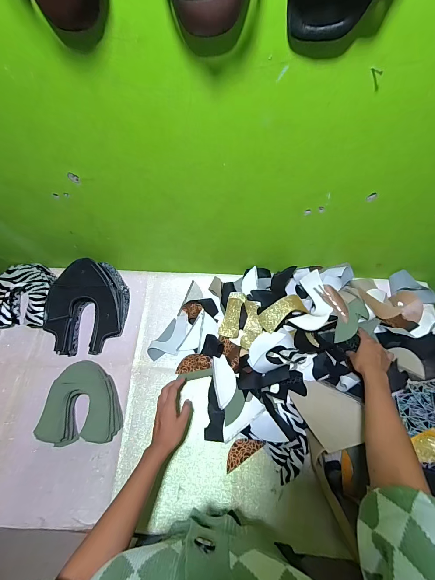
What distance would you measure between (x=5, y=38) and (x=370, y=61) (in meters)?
0.445

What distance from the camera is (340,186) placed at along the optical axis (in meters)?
0.497

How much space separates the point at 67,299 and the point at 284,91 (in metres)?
0.668

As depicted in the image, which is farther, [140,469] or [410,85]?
[140,469]

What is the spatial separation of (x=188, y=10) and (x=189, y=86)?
0.257 ft

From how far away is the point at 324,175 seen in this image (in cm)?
47.8

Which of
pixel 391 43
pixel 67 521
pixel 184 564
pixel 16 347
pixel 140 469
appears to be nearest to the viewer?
pixel 184 564

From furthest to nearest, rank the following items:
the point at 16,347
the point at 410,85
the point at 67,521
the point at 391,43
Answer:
1. the point at 16,347
2. the point at 67,521
3. the point at 410,85
4. the point at 391,43

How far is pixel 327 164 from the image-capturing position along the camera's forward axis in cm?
45.7

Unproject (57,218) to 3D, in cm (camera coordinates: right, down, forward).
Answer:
(-38.0, -17.1, 65.9)

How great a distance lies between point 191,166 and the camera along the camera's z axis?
489 mm

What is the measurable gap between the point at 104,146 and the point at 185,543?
56.2 cm

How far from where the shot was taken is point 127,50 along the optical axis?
1.129ft

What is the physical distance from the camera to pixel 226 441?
0.609 m

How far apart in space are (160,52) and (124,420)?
0.691 metres

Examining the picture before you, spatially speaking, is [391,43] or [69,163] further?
[69,163]

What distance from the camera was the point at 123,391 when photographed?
0.679 meters

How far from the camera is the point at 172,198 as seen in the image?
0.556 metres

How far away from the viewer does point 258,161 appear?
18.42 inches

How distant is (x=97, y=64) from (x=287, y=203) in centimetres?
36.7

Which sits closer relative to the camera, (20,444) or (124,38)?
(124,38)

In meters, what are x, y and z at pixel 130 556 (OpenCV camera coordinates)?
(-0.083, 0.252, 0.263)

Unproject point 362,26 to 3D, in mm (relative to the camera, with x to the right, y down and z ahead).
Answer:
(159, -290, 305)
